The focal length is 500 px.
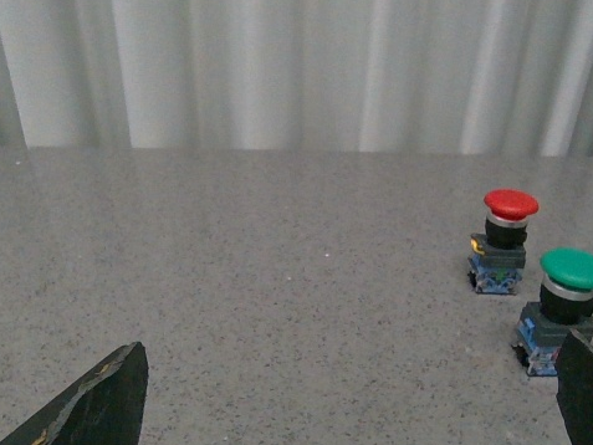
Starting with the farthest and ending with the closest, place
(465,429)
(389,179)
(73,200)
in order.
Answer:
(389,179)
(73,200)
(465,429)

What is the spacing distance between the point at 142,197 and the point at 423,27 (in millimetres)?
405

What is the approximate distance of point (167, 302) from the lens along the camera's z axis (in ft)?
1.220

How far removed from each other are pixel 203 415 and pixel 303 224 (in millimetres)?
248

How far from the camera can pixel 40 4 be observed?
628mm

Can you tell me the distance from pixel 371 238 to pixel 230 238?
0.431 feet

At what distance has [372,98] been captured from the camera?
661 millimetres

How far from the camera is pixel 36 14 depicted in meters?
0.631

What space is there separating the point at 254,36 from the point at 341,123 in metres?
0.159

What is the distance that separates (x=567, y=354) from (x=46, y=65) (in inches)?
28.25

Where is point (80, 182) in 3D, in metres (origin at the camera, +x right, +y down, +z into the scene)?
(-0.255, -0.047, 0.586)

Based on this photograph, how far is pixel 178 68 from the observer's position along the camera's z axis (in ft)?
2.174

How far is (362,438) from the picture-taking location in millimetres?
261

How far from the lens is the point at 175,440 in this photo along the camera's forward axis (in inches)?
10.18

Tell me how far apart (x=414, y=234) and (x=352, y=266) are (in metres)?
0.087

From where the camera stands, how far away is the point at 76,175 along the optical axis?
603 millimetres

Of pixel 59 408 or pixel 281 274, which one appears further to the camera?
pixel 281 274

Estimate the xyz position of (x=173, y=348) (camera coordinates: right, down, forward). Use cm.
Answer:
(-8.2, 8.4, 32.5)

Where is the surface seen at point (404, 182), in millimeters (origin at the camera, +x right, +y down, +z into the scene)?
(129, -48, 596)

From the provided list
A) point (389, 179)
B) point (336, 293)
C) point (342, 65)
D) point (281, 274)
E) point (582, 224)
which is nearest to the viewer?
point (336, 293)

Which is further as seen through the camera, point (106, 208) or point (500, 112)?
point (500, 112)

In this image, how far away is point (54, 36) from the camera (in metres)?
0.646
